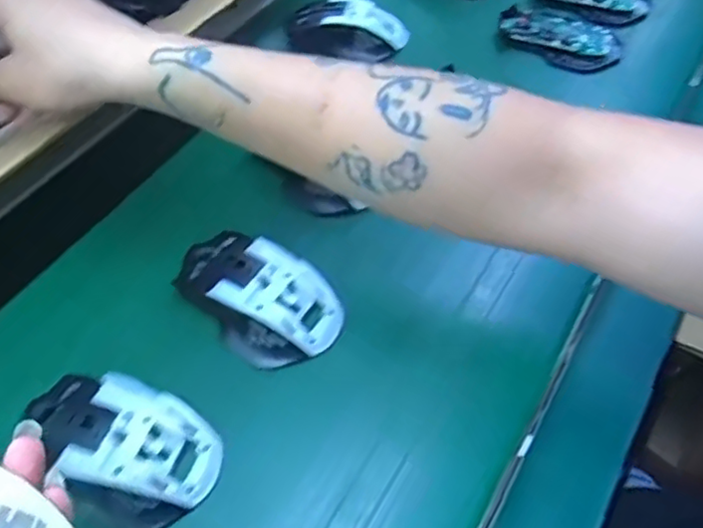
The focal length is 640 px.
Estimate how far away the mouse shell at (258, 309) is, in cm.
42.3
